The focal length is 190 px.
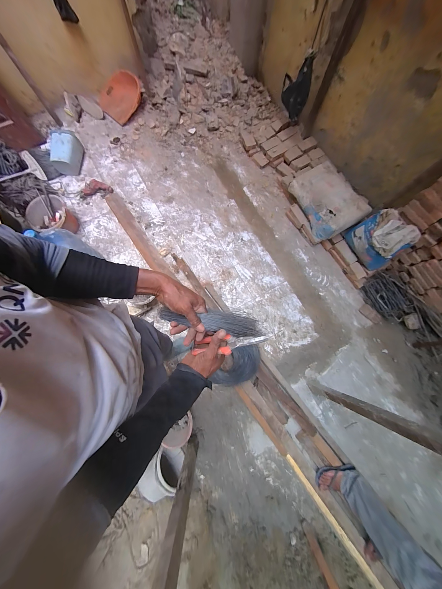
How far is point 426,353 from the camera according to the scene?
132.5 cm

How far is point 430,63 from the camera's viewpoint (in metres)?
0.946

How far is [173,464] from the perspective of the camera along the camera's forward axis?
3.238 feet

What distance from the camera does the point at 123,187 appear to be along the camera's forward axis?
1.611 meters

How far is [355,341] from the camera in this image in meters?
1.370

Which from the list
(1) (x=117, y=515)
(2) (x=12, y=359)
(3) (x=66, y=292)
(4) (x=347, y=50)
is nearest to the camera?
(2) (x=12, y=359)

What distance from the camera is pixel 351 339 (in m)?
1.373

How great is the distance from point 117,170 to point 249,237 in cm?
125.8

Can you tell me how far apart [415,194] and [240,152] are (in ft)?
4.178

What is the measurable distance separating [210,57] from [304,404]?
2952 mm

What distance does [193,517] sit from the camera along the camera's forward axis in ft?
3.459

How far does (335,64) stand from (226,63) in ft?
3.402

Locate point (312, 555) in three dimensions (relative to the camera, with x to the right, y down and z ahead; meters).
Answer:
(0.485, 1.388, 1.029)

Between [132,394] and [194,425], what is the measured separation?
105.1 centimetres

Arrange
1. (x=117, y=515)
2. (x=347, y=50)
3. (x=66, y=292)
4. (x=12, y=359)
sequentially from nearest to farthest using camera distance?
(x=12, y=359), (x=66, y=292), (x=117, y=515), (x=347, y=50)

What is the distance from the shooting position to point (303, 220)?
148.3cm

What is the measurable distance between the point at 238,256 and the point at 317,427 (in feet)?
4.097

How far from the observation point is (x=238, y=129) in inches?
67.25

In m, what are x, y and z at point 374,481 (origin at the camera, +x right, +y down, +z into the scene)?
(0.934, 1.142, 1.181)

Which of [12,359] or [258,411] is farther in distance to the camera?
[258,411]

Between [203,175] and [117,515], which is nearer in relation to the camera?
[117,515]

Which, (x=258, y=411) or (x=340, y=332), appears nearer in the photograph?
(x=258, y=411)

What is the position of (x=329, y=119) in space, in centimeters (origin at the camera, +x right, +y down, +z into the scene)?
(80.4, -130.2, 144.0)
